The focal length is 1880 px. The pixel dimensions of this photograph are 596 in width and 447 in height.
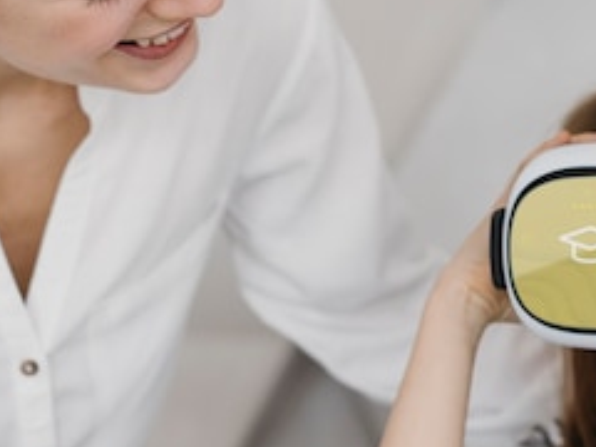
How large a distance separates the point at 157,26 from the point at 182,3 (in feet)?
0.09

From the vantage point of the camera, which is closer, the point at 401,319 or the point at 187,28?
the point at 187,28

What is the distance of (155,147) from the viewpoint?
43.9 inches

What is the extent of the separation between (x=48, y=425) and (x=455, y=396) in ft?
0.81

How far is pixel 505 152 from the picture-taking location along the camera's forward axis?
67.3 inches

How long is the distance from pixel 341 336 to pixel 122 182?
207mm

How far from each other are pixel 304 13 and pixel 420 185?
0.59 meters

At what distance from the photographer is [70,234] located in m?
1.09

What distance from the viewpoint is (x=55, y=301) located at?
1085 mm

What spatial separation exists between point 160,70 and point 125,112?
0.14 metres

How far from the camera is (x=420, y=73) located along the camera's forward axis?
5.54ft

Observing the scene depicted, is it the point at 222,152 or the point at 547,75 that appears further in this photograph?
the point at 547,75

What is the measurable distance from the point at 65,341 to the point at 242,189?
0.18 meters

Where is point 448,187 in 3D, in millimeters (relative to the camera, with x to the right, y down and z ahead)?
(138, -33, 1722)

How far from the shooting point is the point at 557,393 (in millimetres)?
1215

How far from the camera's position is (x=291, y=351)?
1.74 m

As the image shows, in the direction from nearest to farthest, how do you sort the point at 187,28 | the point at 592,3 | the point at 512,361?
the point at 187,28
the point at 512,361
the point at 592,3

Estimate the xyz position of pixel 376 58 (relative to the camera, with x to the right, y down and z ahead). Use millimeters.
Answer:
(70, -149, 1688)

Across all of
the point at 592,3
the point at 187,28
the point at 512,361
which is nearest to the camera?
the point at 187,28

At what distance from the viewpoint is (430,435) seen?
3.32 feet

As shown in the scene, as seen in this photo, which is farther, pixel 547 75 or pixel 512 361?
pixel 547 75

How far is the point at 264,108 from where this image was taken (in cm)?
117

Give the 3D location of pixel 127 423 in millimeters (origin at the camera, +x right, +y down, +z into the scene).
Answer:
(-106, 125, 1188)
